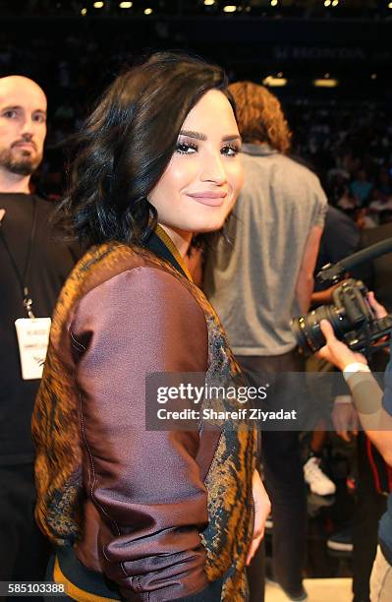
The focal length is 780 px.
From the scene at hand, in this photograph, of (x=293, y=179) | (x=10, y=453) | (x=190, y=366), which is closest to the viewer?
(x=190, y=366)

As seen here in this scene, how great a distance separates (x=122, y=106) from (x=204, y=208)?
0.17 meters

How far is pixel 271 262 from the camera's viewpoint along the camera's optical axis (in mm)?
2174

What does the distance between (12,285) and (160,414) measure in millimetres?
1045

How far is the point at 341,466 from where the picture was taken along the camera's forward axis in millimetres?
3061

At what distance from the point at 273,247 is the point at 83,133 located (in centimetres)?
118

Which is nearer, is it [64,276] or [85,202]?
[85,202]

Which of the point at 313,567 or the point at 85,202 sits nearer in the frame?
the point at 85,202

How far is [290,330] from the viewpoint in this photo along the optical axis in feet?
7.22

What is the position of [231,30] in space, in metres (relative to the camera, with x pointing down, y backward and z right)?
(-2.44, -7.03, 0.32)

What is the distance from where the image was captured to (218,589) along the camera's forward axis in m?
0.97

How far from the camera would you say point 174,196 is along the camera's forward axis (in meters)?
1.02

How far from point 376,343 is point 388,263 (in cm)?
39

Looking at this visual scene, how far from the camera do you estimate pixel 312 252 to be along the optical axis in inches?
87.7

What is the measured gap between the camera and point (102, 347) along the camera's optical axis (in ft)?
2.72

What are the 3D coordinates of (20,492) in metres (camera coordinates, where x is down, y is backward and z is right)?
(0.43, -1.76, -0.40)

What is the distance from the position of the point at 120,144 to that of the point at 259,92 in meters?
1.27

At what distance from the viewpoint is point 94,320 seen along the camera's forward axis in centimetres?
84

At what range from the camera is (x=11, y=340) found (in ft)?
5.79

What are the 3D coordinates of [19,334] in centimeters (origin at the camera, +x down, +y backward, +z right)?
(8, -175, -40)

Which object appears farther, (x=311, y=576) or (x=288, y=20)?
(x=288, y=20)

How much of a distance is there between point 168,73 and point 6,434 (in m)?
1.01

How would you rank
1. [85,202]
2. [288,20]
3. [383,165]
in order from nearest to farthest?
[85,202] → [288,20] → [383,165]
